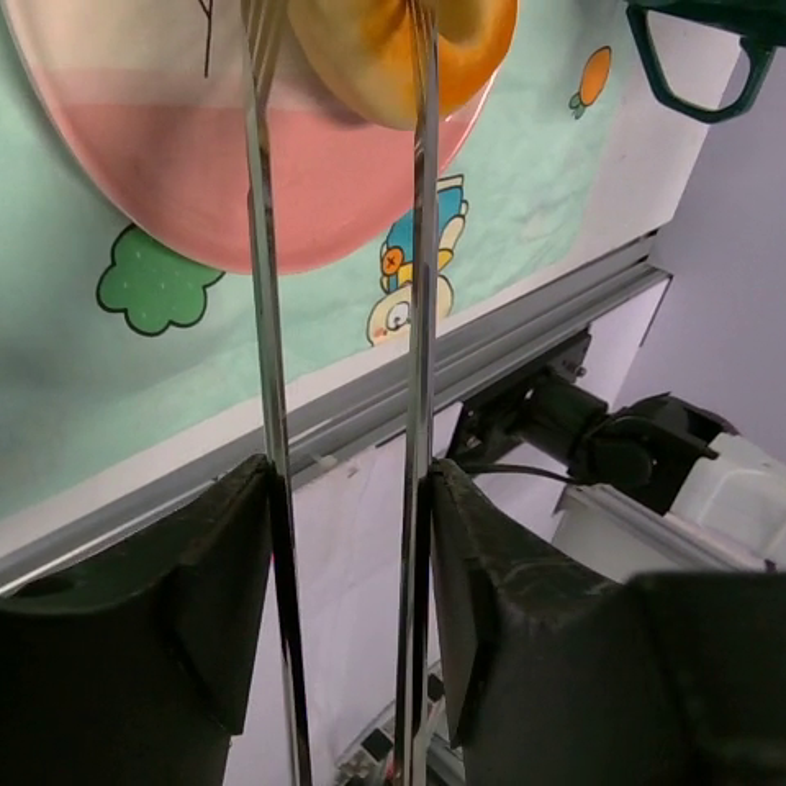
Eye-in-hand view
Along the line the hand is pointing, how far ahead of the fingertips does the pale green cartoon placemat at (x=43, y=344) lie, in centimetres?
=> 5.7
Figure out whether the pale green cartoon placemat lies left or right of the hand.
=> left
